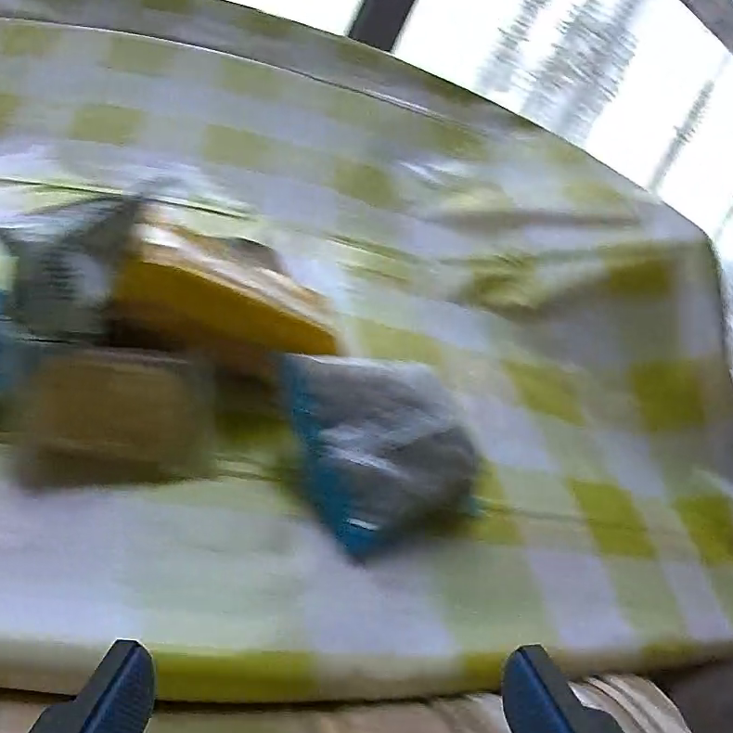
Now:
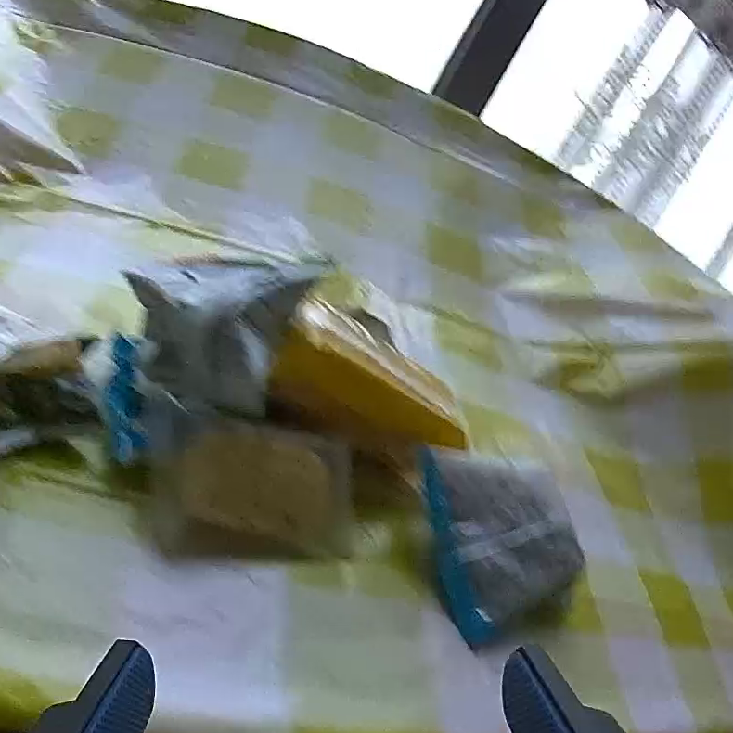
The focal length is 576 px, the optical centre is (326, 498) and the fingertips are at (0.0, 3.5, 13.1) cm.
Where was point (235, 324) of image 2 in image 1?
[69, 251]
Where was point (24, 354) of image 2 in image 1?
out of view
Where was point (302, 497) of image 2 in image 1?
[148, 415]
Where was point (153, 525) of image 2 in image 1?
[15, 461]
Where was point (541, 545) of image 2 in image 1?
[427, 446]
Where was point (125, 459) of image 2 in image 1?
out of view
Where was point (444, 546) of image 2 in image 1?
[313, 453]
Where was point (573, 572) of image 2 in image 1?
[470, 476]
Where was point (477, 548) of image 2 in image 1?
[350, 453]
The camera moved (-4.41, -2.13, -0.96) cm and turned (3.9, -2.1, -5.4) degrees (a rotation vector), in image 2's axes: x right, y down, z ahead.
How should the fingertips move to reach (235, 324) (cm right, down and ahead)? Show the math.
In image 1: (69, 251)
Lens distortion: too large to triangulate
Estimated depth ~ 19.2 cm
Right of the camera ~ -3.2 cm
Down from the camera ~ -6.0 cm
From the fingertips = (right, down, depth) - fingertips = (-3.2, -6.0, 19.2) - (0.0, 3.5, 13.1) = (-3.2, -9.5, 6.1) cm
Would closing now pinch that exact spot? no
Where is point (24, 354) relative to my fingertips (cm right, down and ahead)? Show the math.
In image 1: out of view, so can't triangulate
Estimated depth ~ 19.7 cm
Right of the camera ~ -11.8 cm
Down from the camera ~ -5.6 cm
From the fingertips = (right, down, depth) - fingertips = (-11.8, -5.6, 19.7) - (0.0, 3.5, 13.1) = (-11.8, -9.1, 6.6) cm
Would closing now pinch that exact spot? no
